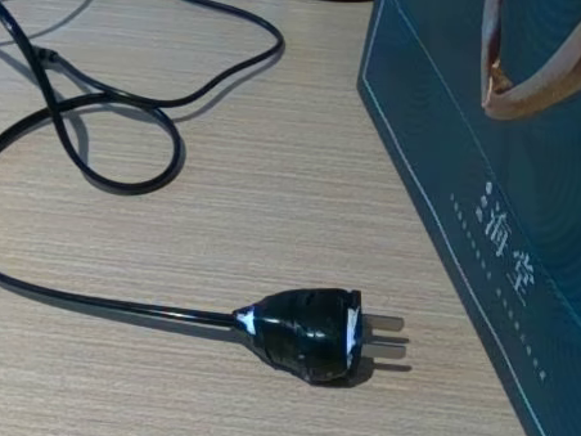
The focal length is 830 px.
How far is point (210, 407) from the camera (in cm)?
28.8
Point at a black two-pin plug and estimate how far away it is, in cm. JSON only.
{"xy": [307, 327], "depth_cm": 28.9}
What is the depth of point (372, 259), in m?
0.35
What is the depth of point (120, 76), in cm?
42.8
